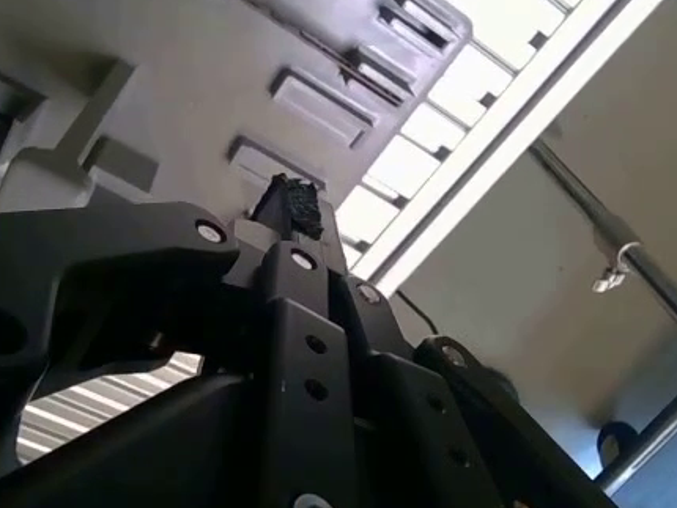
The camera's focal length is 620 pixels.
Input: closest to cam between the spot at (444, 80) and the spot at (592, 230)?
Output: spot at (444, 80)
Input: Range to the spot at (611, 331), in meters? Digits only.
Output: 1.592
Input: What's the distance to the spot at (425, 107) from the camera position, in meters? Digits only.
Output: 0.361
